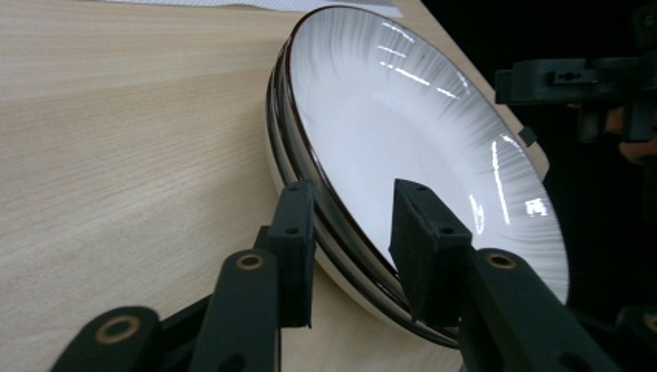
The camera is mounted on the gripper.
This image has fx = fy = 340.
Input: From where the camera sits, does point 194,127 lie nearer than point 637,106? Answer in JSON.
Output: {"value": true}
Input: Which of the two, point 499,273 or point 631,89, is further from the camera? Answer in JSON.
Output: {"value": "point 631,89"}
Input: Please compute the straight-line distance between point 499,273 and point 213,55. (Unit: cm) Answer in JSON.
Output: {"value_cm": 17.1}
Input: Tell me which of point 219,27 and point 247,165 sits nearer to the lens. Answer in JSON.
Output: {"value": "point 247,165"}
